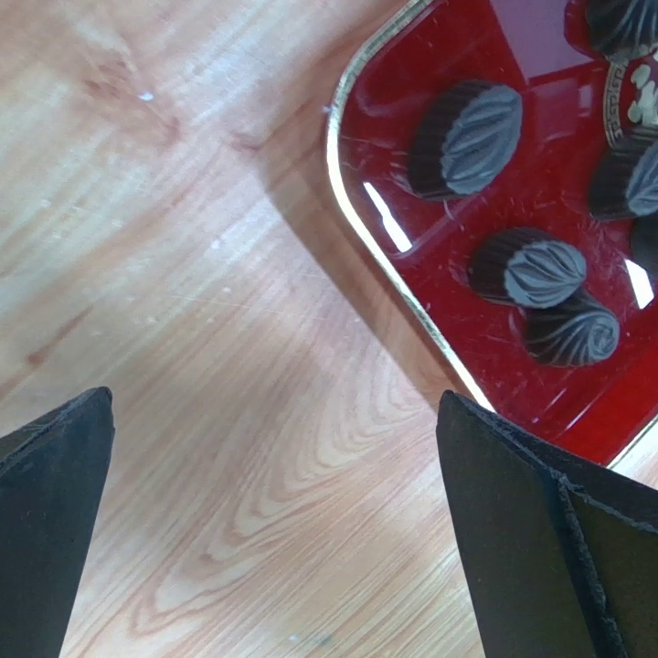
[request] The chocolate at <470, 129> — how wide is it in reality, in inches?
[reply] 1.1
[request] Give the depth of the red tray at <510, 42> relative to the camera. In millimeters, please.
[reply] 171
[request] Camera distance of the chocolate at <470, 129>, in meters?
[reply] 0.157
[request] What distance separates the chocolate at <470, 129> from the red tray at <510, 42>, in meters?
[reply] 0.037
